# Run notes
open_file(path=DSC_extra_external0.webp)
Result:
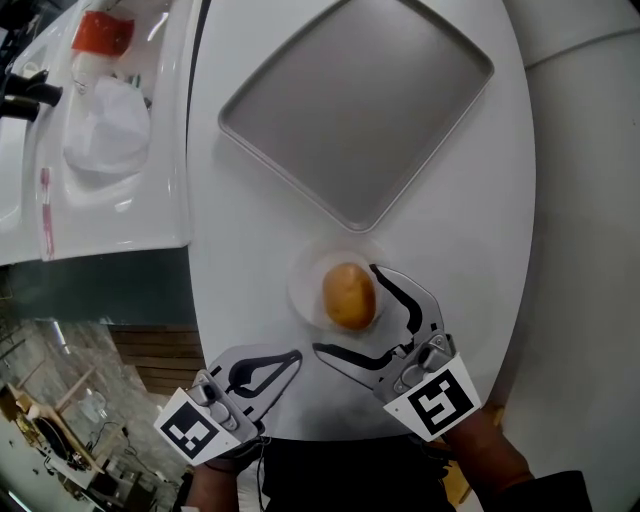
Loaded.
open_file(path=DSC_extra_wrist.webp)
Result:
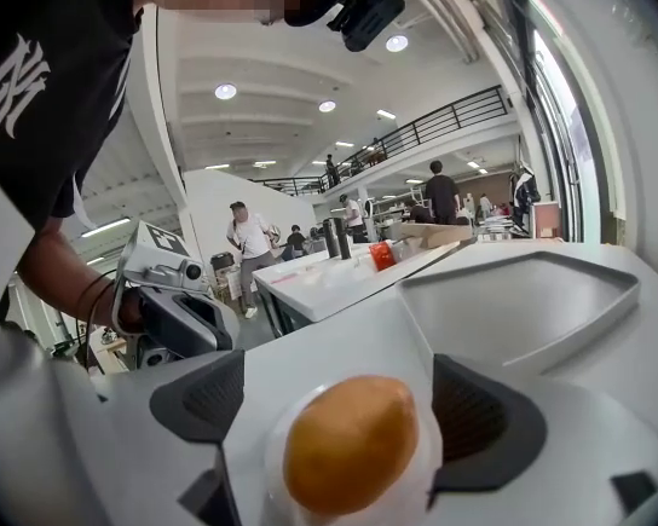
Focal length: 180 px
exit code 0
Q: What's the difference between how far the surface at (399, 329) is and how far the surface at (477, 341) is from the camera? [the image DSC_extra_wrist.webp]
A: The surface at (399, 329) is 0.10 meters farther back.
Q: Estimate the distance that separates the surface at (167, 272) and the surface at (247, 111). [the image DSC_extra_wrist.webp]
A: Somewhere around 6.29 meters.
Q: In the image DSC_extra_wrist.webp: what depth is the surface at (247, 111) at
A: Around 4.12 meters.
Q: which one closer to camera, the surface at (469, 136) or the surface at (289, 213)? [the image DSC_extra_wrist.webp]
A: The surface at (469, 136), it seems.
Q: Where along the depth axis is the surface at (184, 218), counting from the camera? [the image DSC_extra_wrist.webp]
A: That's 3.35 meters.
